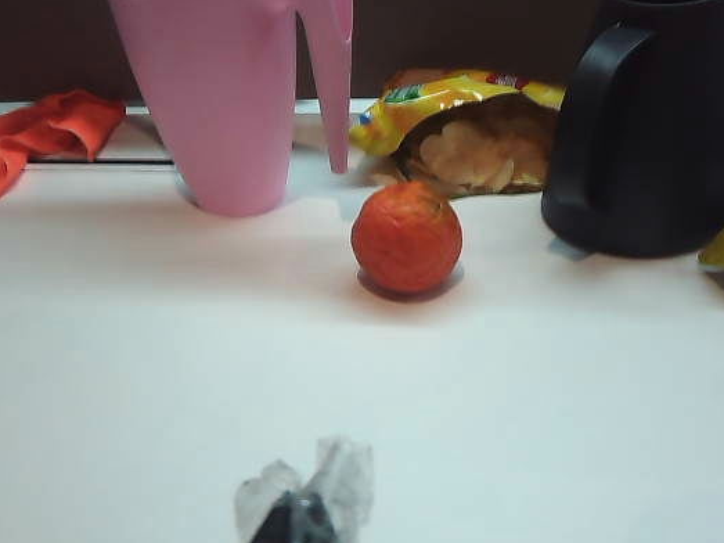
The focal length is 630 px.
The point at (414, 20): more than 60 inches from the lens or not?
(A) Yes (B) No
=> B
What's the range from the camera to the point at (529, 445)?
(A) 8 inches (B) 2 inches (C) 4 inches (D) 13 inches
=> D
How far is it from the point at (46, 161) over to the point at (413, 381)?
(A) 13 inches (B) 6 inches (C) 9 inches (D) 21 inches
=> D
Give me the range from the camera to the point at (233, 482).
(A) 7 inches (B) 13 inches
=> B
